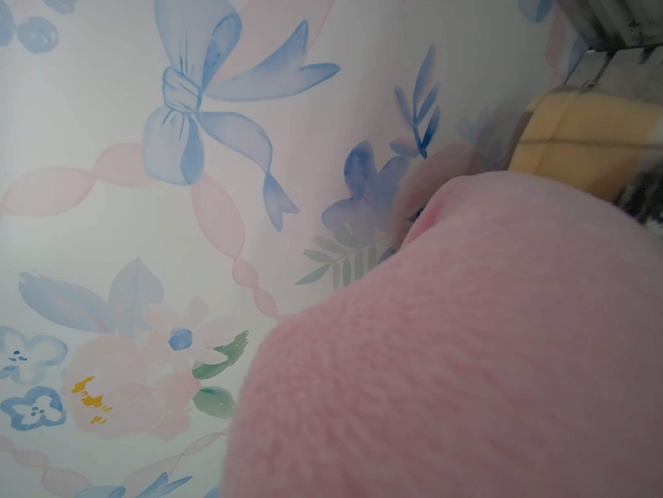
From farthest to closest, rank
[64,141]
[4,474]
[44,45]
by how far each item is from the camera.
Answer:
[4,474] > [64,141] > [44,45]

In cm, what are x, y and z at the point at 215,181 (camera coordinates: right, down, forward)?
(-11.3, -6.1, 25.4)

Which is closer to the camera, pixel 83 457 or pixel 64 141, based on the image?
pixel 64 141

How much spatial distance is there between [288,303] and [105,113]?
0.851 ft

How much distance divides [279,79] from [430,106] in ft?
0.575

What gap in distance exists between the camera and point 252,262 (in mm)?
308

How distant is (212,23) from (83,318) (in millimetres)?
282

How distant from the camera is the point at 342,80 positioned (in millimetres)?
274

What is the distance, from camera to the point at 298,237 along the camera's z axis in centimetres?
32.2

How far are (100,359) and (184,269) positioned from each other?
0.137 metres

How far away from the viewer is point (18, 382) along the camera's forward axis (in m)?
0.246

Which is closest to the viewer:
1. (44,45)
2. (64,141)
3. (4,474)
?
(44,45)

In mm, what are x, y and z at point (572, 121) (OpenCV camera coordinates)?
(183, -91, 245)

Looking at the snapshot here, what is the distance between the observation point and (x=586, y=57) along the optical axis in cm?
38.1

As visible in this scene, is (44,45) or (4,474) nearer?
(44,45)

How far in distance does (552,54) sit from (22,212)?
57.0 cm

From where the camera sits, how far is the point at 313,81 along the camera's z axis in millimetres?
262

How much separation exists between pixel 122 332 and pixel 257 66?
285mm

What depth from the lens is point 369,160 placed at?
32.3 centimetres

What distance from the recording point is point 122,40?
184mm

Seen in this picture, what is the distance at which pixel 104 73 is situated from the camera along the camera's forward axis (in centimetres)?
18.6

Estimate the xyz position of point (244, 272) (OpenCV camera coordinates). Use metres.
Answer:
(-0.101, 0.026, 0.309)

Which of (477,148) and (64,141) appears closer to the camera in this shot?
(64,141)
